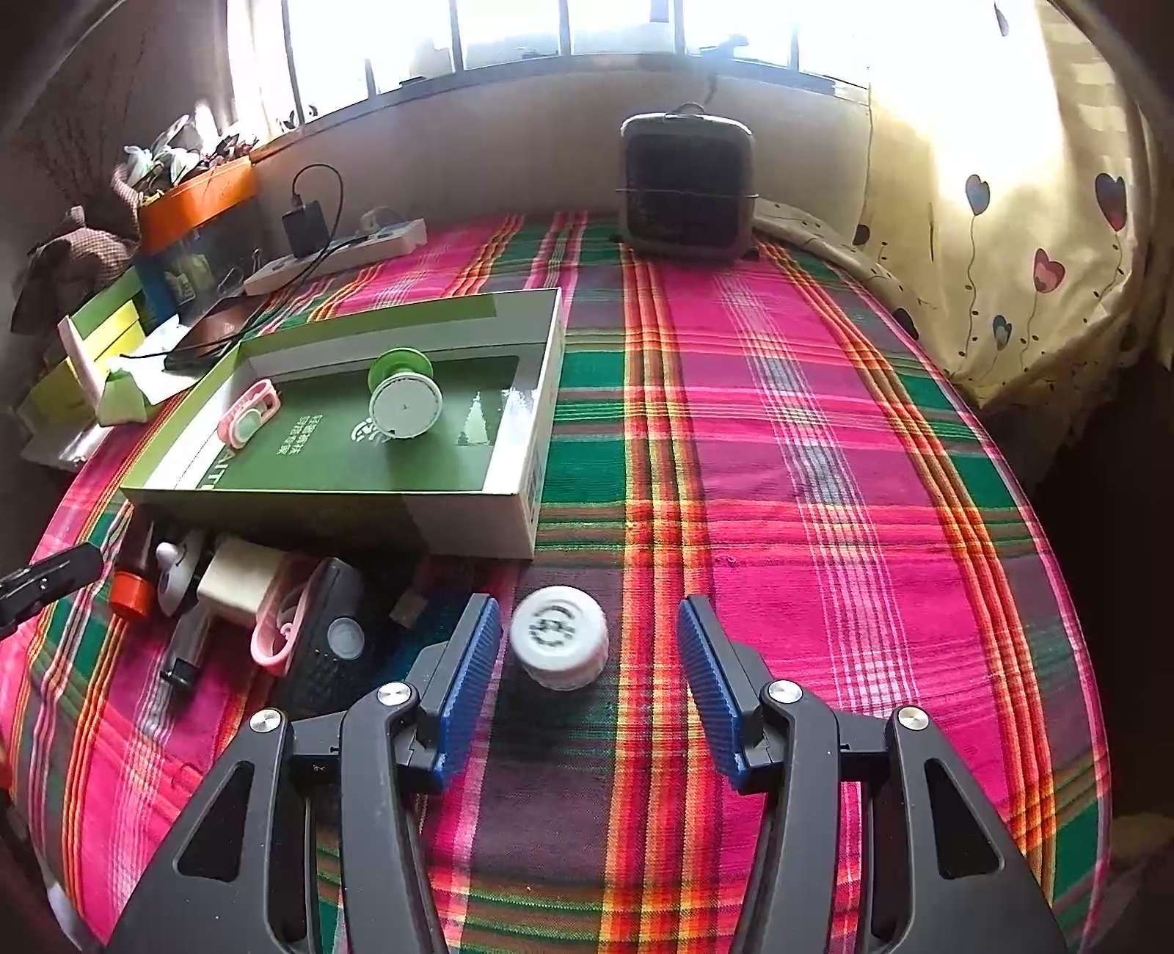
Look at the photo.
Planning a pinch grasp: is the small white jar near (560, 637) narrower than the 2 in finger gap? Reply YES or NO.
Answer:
YES.
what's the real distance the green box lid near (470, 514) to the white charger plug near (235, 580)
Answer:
About 4.0 in.
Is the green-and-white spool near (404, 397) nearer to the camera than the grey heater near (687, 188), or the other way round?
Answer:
The green-and-white spool.
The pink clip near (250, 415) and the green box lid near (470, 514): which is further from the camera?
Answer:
The pink clip.
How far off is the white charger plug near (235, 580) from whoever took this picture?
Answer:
About 5.2 in.
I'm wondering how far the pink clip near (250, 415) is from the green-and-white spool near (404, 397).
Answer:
About 4.9 in.
